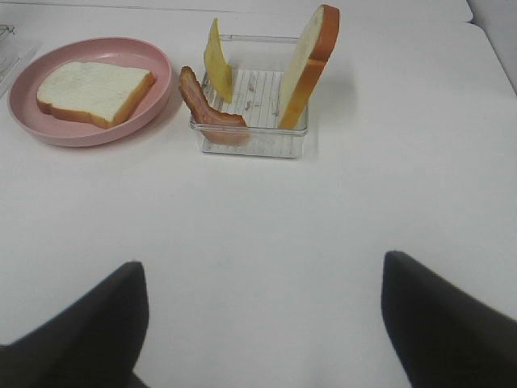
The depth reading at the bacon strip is 457 millimetres.
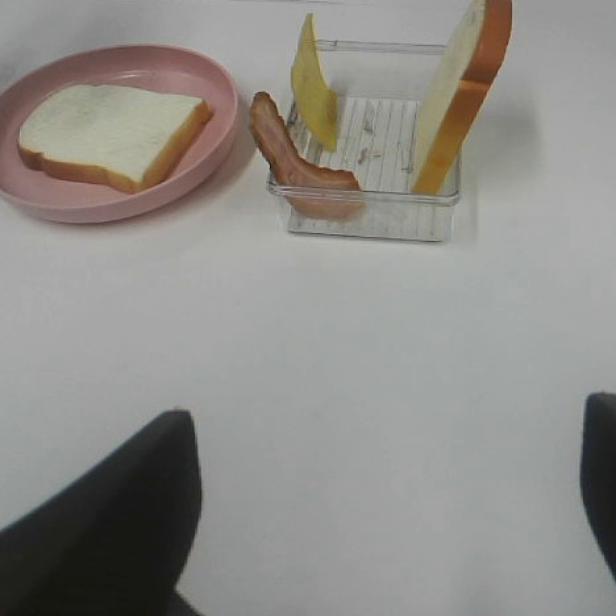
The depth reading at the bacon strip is 456 millimetres.
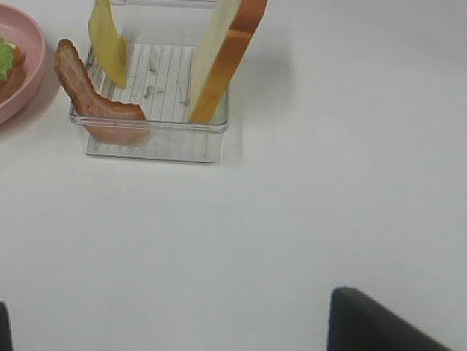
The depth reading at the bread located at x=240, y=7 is 417 millimetres.
